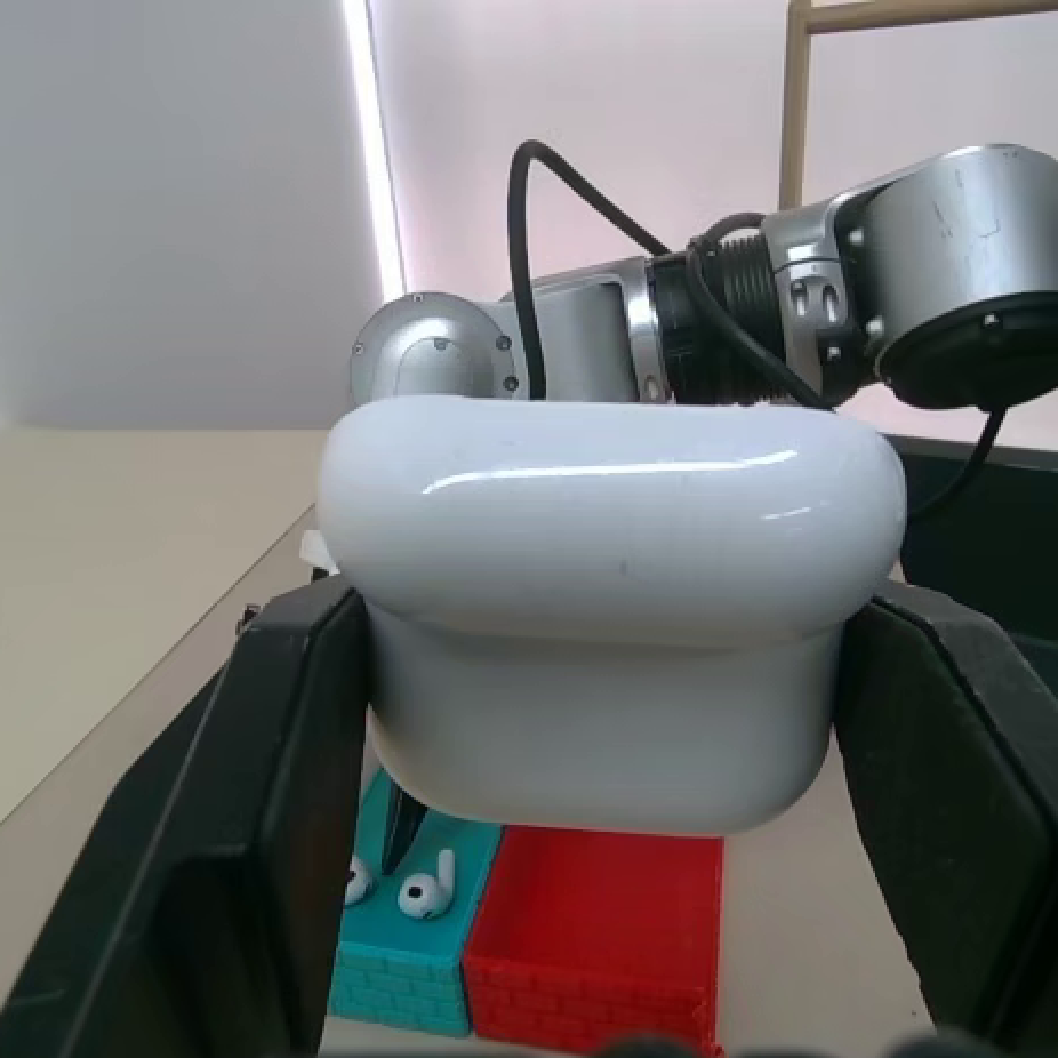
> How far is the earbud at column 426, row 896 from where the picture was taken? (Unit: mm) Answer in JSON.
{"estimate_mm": 303}
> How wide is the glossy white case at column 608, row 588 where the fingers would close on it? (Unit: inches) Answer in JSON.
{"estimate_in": 1.7}
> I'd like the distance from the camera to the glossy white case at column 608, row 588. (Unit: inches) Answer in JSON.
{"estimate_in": 3.1}
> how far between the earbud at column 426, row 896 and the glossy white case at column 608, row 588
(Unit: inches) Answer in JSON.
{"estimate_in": 10.0}
